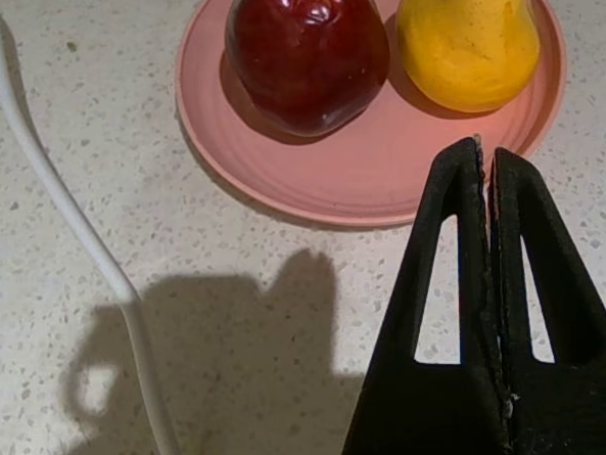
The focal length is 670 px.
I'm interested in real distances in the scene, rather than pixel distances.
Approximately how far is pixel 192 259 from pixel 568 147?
7.46 inches

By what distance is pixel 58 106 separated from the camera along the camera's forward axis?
0.358 meters

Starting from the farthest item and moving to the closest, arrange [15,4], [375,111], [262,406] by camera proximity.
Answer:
[15,4] → [375,111] → [262,406]

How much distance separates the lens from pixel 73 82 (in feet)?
1.199

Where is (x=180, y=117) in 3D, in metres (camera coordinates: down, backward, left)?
(-0.056, -0.349, 0.060)

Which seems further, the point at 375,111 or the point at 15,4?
the point at 15,4

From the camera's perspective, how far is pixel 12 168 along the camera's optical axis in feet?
1.129

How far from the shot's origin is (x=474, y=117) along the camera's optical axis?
321 millimetres

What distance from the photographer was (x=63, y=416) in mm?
286

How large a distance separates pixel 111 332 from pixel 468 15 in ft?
0.662

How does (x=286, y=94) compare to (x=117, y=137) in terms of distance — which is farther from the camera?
(x=117, y=137)

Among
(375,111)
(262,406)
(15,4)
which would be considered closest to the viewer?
(262,406)

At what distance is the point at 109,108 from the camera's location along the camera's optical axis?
355mm

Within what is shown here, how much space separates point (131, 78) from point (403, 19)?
0.484 feet

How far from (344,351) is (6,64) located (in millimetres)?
237

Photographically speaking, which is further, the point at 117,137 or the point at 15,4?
the point at 15,4

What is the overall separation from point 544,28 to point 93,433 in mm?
287

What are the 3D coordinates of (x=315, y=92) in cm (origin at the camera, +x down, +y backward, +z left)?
(-5.7, -28.1, -0.6)

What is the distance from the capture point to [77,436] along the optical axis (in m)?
0.282

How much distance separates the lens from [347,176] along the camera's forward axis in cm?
31.5

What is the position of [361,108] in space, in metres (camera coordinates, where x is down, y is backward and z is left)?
(-0.054, -0.304, -0.027)

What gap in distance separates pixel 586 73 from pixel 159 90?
0.226 meters

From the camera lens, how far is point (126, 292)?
1.005 ft
